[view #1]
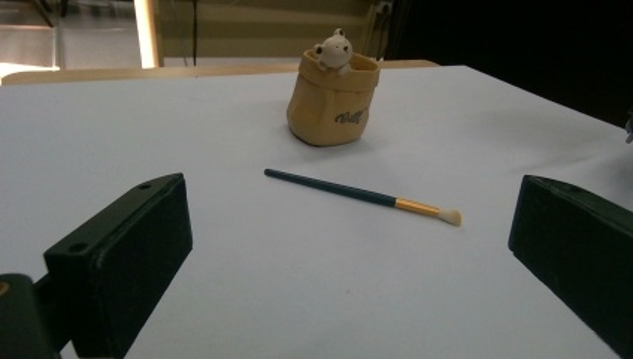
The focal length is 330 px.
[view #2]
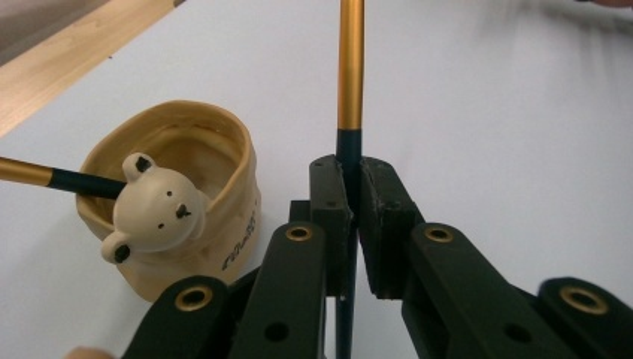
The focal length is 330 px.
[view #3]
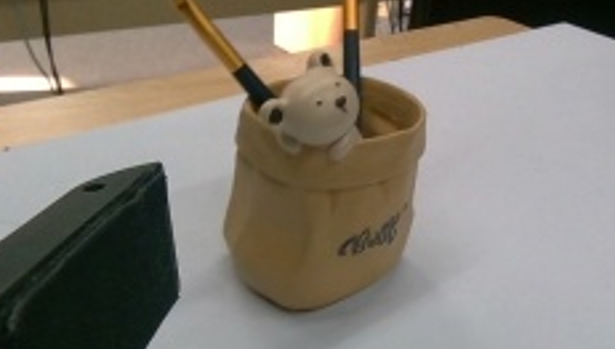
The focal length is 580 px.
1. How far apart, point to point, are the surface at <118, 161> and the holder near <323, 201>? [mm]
168
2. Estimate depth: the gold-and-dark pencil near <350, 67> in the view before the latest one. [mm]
95
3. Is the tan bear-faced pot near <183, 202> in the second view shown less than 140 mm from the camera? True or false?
True
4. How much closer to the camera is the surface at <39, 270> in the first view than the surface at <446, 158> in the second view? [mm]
90
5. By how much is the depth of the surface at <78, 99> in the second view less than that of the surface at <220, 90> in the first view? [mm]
135
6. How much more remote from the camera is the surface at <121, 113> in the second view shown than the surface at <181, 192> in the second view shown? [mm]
148
